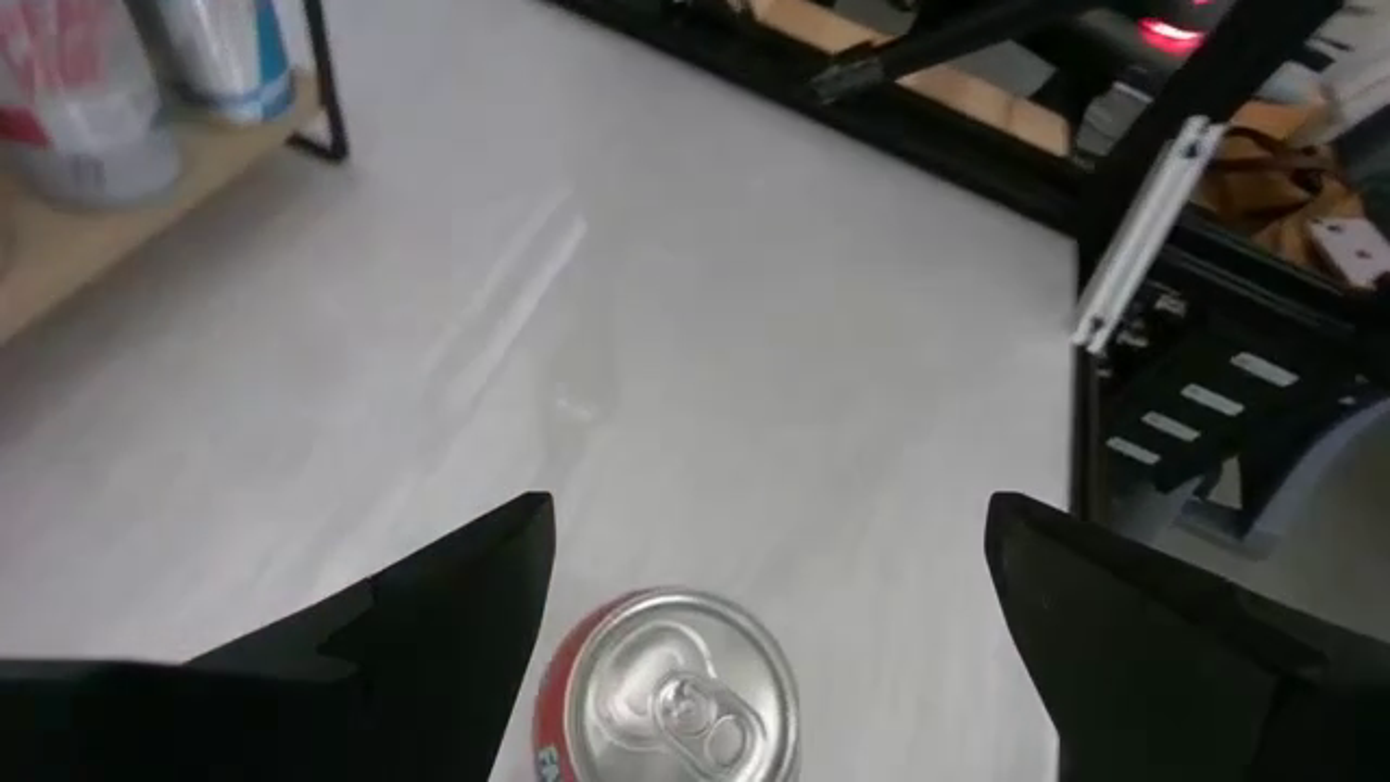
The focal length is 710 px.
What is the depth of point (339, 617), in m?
0.07
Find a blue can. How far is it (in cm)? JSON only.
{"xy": [220, 40], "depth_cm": 28.3}
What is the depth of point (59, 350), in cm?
29.0
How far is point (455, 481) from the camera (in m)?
0.30
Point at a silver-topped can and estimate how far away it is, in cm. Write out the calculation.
Location: (667, 687)
Edge pixels: (541, 685), (793, 685)
Size in the image = 793 − 541 = 252 px
True size ≈ 5.8 cm
Depth = focal length × true size / size in the image = 710 × 5.8 / 252 = 16.3 cm
